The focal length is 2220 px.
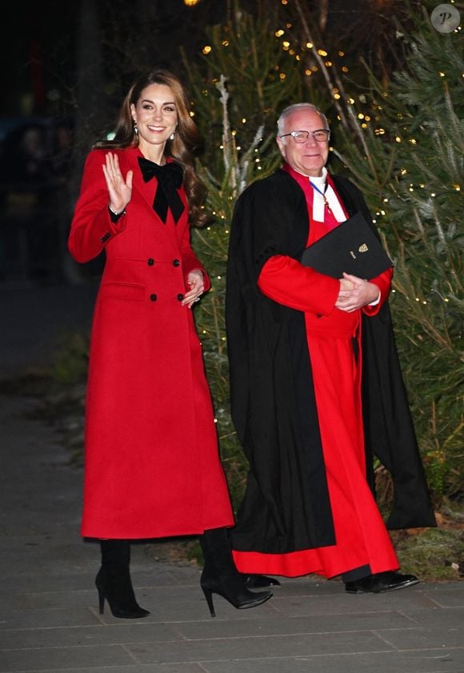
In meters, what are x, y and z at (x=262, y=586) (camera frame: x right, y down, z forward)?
(0.13, 1.07, 9.51)

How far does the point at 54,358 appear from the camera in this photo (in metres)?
22.4

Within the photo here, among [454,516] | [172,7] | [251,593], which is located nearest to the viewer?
[251,593]

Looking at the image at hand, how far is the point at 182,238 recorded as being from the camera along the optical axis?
908cm

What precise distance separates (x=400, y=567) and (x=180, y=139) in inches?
88.6

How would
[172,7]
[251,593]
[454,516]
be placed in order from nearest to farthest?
1. [251,593]
2. [454,516]
3. [172,7]

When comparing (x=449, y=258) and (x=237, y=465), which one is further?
(x=237, y=465)

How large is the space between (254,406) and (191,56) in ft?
30.4

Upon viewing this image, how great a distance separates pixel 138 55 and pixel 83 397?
118 inches

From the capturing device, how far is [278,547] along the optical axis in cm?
933

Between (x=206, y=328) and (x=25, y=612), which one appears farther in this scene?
(x=206, y=328)

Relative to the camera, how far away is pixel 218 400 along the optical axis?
11308mm

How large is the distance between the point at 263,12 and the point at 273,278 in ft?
21.9

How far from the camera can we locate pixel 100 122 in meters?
18.4

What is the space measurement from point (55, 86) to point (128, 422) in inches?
449

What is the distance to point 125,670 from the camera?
25.3ft

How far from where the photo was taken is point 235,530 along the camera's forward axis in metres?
9.50

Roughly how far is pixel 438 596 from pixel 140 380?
1545mm

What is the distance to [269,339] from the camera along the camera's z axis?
930 centimetres

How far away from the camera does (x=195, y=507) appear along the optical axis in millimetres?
8785

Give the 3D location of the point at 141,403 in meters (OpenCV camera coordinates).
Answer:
(-0.36, 0.27, 8.76)

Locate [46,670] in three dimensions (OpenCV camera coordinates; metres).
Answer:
(-0.65, 1.17, 7.74)

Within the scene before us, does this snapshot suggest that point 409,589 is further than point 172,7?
No
